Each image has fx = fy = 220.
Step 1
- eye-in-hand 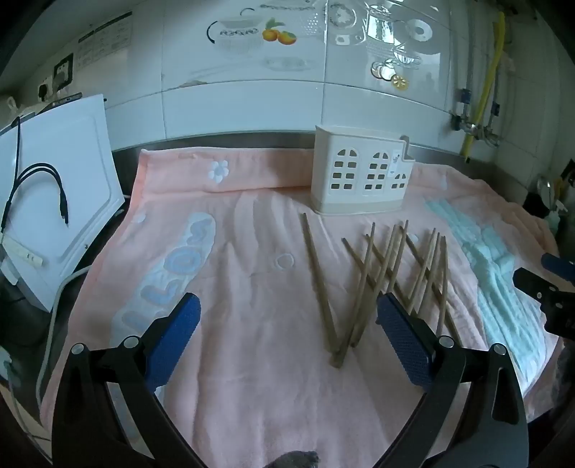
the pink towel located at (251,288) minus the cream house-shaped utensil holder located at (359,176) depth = -10 centimetres.
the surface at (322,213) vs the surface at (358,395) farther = The surface at (322,213).
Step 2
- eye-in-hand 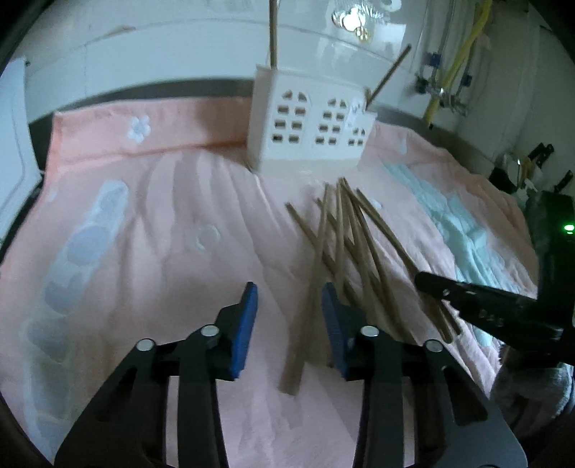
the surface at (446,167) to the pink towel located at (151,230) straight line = 68 centimetres.
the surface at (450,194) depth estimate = 40 centimetres.
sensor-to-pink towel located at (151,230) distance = 19 centimetres.
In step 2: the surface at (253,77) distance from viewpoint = 31 centimetres.
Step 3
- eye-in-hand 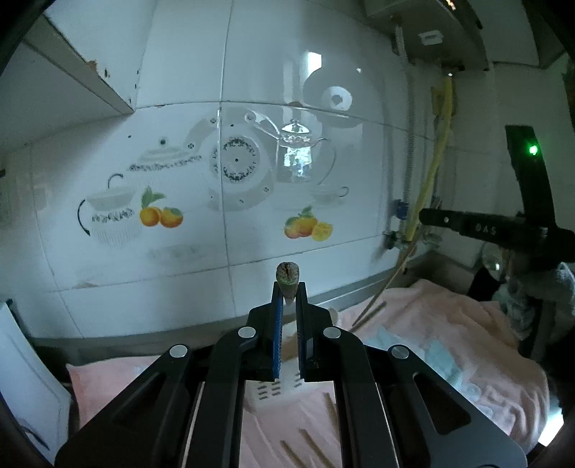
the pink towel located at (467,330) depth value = 40 centimetres.
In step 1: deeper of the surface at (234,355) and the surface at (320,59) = The surface at (320,59).
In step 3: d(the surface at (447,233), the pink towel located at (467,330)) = 33 centimetres.
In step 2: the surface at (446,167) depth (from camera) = 49 centimetres.
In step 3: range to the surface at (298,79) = 30 centimetres.
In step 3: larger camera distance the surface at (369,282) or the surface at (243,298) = The surface at (369,282).
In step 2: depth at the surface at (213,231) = 20 centimetres.
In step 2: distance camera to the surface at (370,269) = 20 centimetres.
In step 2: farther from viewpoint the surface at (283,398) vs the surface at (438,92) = The surface at (438,92).
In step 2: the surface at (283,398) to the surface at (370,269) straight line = 14 centimetres.
